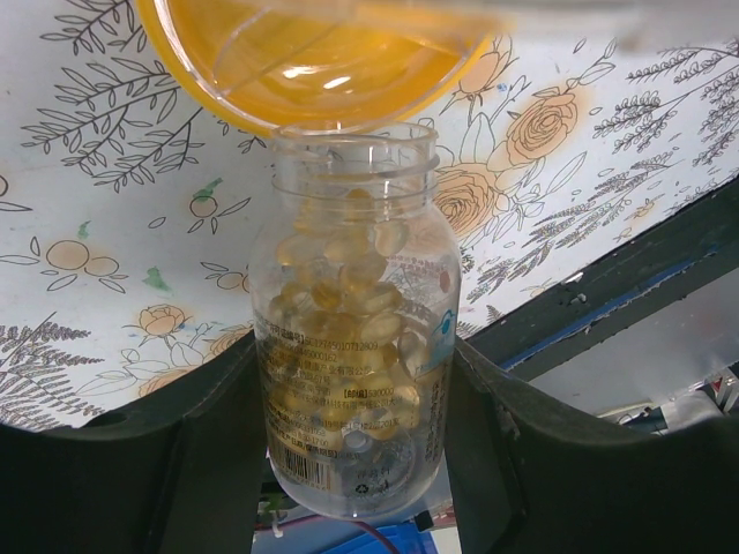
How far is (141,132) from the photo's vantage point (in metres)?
0.113

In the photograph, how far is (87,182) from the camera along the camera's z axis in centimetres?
11.8

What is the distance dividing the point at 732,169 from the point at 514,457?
22.2 centimetres

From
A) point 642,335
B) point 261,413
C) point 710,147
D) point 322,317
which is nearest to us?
point 322,317

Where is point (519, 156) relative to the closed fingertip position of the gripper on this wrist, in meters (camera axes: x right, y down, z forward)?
(0.058, -0.062, 0.011)

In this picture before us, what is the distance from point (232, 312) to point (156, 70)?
9.8 centimetres

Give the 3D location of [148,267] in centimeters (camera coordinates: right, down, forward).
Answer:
(-7.0, -0.5, 14.8)

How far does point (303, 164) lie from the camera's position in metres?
0.090

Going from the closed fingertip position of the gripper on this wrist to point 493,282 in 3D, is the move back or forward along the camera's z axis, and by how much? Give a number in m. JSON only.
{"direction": "forward", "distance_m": 0.075}

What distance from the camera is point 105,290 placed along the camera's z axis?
150 millimetres

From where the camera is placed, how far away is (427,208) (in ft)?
0.333

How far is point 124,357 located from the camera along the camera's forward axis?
0.181 metres

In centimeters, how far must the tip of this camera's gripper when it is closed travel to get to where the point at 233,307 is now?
5.7

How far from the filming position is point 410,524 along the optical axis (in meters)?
0.763

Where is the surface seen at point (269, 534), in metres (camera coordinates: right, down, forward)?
(-0.104, 0.291, 0.514)

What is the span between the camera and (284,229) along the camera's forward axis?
0.098m

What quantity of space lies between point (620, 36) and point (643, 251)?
15.6cm

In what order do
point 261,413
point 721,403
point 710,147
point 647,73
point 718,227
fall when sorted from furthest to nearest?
1. point 721,403
2. point 718,227
3. point 710,147
4. point 647,73
5. point 261,413

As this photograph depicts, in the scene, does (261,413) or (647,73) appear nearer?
(261,413)

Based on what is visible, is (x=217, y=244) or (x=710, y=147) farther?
(x=710, y=147)

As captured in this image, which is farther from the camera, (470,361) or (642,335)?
(642,335)

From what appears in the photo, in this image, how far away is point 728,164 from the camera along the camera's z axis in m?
0.206

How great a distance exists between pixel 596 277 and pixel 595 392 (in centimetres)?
26.6

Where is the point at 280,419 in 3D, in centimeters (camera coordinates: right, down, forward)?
(-1.9, 3.3, 10.8)

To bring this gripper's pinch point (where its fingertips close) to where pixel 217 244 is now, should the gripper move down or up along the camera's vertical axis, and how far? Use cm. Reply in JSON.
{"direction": "up", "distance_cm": 3.0}

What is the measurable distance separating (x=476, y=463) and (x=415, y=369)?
2.3cm

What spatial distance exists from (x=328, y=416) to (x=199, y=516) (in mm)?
33
